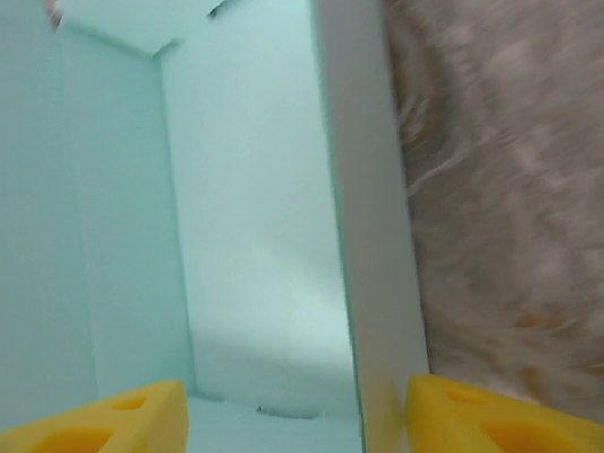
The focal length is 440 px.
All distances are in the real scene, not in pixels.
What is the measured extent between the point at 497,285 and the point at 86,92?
0.144 m

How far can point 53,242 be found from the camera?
0.138 m

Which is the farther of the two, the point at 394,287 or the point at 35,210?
the point at 35,210

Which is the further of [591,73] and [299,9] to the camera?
[299,9]

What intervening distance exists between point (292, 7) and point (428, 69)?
0.164ft

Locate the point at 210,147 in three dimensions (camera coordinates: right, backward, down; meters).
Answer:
(-0.034, -0.161, -0.029)

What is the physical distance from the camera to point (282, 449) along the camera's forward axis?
0.416 ft

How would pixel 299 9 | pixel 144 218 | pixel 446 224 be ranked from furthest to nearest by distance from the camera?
1. pixel 144 218
2. pixel 299 9
3. pixel 446 224

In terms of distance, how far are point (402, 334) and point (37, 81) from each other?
0.448ft

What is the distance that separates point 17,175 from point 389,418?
0.418ft

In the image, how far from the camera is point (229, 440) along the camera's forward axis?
0.137 metres

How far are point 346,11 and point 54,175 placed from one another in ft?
0.346

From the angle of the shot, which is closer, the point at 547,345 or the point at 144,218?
the point at 547,345

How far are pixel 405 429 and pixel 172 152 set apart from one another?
13.1 centimetres

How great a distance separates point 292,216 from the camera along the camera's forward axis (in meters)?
0.139

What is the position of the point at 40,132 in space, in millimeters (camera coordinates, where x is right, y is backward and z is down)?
(-85, -140, -31)

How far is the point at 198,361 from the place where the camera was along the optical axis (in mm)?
170

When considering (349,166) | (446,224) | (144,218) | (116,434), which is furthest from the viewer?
(144,218)

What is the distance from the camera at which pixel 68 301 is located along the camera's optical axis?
0.139 m

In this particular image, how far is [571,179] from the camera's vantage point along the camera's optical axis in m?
0.094

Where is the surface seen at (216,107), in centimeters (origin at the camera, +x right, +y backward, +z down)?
(-3.1, -15.7, -4.3)

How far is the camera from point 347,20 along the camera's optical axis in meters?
0.098

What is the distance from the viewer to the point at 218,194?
159 mm
